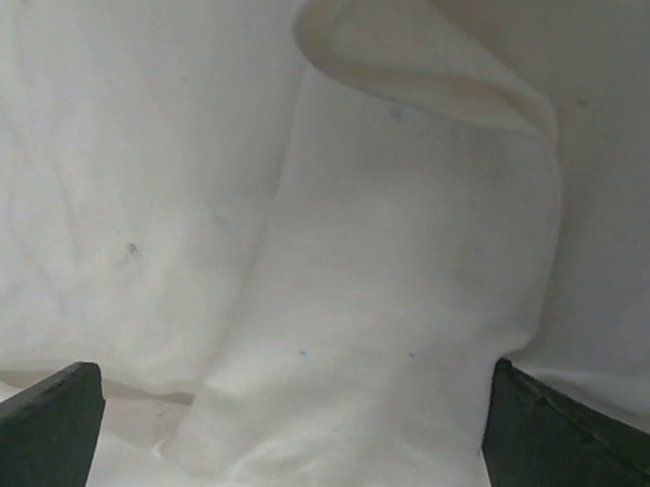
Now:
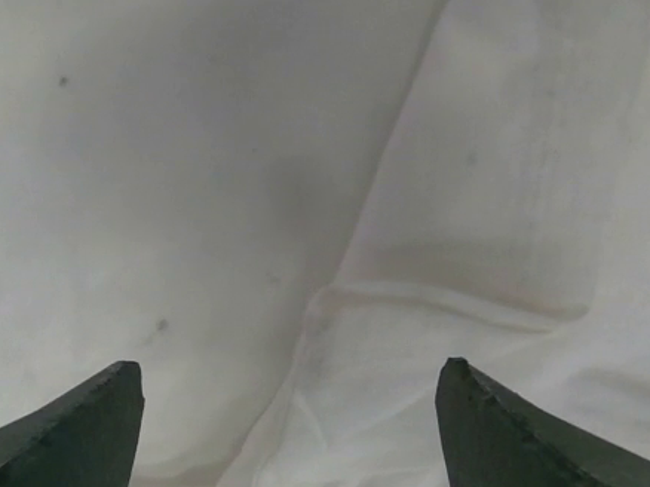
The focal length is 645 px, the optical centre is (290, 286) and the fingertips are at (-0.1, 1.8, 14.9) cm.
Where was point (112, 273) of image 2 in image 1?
[90, 192]
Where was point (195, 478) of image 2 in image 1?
[176, 393]
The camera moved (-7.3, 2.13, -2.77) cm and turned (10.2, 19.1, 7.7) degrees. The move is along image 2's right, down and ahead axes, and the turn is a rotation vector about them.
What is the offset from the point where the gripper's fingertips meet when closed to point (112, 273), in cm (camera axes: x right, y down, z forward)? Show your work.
Same point in image 1: (90, 192)
Lens distortion: small
Corrected for the turn = (90, 192) rotated by (-10.2, -19.1, -7.7) degrees = (-187, 350)
Shift in x = -187 − 112 = -299 px
Pixels from centre = -187 − 290 = -477 px
Depth = (focal length × move right − pixels from centre × move ahead) / shift = (645 × (-7.3) − (-477) × (-2.77)) / (-299) = (-4708.5 − 1321.29) / (-299) = -6029.79 / (-299) = 20.2 cm
Right of the camera = (x − centre x) × depth / focal length = (112 − 290) × 20.2 / 645 = -5.6 cm
Down from the camera = (y − centre y) × depth / focal length = (273 − 286) × 20.2 / 645 = -0.4 cm
Offset = (right, down, depth) − fingertips = (-5.6, -0.4, 20.2) − (-0.1, 1.8, 14.9) = (-5.5, -2.2, 5.3) cm
Between the fingers? no
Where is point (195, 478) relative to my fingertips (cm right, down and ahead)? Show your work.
Same point in image 1: (176, 393)
Lens distortion: small
Corrected for the turn = (176, 393) rotated by (-10.2, -19.1, -7.7) degrees = (-55, 572)
Shift in x = -55 − 195 = -250 px
Pixels from centre = -55 − 290 = -345 px
Depth = (focal length × move right − pixels from centre × move ahead) / shift = (645 × (-7.3) − (-345) × (-2.77)) / (-250) = (-4708.5 − 955.65) / (-250) = -5664.15 / (-250) = 22.7 cm
Right of the camera = (x − centre x) × depth / focal length = (195 − 290) × 22.7 / 645 = -3.3 cm
Down from the camera = (y − centre y) × depth / focal length = (478 − 286) × 22.7 / 645 = 6.8 cm
Offset = (right, down, depth) − fingertips = (-3.3, 6.8, 22.7) − (-0.1, 1.8, 14.9) = (-3.2, 5.0, 7.8) cm
Between the fingers? no
